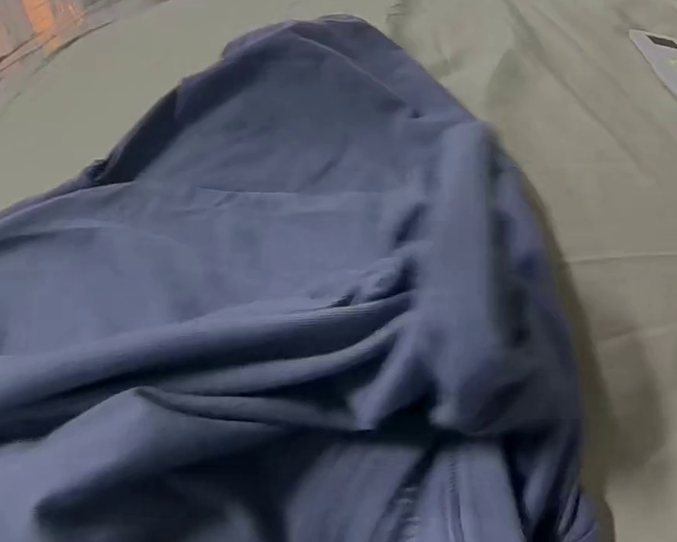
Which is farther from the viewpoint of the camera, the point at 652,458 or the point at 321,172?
the point at 321,172

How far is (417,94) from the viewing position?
8.56 inches

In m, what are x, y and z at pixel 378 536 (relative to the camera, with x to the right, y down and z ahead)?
(0.008, 0.066, 0.096)

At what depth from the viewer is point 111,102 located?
1.182 ft

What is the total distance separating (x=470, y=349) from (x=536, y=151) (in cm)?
14.4

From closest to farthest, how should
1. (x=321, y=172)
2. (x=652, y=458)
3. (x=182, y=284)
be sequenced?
(x=652, y=458) → (x=182, y=284) → (x=321, y=172)

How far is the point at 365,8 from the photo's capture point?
0.395 m

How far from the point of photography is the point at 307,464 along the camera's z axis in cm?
11.4

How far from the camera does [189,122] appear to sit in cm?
23.4

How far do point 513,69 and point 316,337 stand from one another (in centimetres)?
23.8

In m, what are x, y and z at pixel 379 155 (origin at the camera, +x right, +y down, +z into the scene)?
(0.017, -0.053, 0.199)

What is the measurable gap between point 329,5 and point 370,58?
0.255 meters

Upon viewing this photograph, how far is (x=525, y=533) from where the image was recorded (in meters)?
0.084

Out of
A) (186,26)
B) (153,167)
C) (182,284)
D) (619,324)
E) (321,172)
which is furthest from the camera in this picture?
(186,26)

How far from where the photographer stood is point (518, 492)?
0.091m

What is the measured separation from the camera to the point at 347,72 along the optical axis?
8.83 inches

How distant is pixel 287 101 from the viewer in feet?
0.739

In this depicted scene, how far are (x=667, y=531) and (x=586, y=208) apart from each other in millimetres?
132

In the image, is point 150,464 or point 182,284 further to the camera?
point 182,284

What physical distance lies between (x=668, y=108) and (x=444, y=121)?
160 millimetres

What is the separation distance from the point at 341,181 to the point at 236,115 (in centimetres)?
8.1

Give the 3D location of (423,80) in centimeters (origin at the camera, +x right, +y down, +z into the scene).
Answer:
(4.1, -10.4, 22.4)
